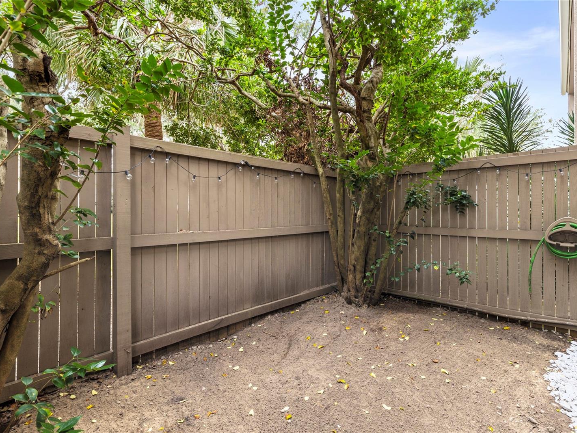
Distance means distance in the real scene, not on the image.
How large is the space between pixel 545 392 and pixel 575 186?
1.65 m

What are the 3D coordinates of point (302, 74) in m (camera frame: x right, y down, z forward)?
(0.16, -1.64, 3.65)

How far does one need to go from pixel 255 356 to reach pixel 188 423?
2.45 feet

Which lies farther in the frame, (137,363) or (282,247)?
(282,247)

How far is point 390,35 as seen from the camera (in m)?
2.41

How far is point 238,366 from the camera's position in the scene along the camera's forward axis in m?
2.24

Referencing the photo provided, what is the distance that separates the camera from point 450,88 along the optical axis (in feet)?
11.0

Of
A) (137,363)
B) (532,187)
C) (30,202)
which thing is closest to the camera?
(30,202)

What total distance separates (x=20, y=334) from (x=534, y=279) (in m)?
3.51

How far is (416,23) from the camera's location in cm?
311

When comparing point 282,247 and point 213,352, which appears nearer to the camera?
point 213,352

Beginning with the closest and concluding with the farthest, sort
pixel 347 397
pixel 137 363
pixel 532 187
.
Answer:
pixel 347 397 → pixel 137 363 → pixel 532 187

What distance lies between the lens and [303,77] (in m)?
3.65

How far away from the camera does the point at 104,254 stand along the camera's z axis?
208 centimetres

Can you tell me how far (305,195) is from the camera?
343 cm

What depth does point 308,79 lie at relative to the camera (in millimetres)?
3593

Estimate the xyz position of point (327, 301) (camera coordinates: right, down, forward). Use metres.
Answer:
(0.41, 0.88, 3.25)

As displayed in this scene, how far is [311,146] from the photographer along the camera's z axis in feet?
12.5

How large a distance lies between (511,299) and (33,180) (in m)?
3.44

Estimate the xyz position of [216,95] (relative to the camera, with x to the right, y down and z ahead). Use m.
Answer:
(-1.03, -1.74, 4.60)

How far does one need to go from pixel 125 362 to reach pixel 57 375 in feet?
1.54

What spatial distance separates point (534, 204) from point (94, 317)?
3.46 m
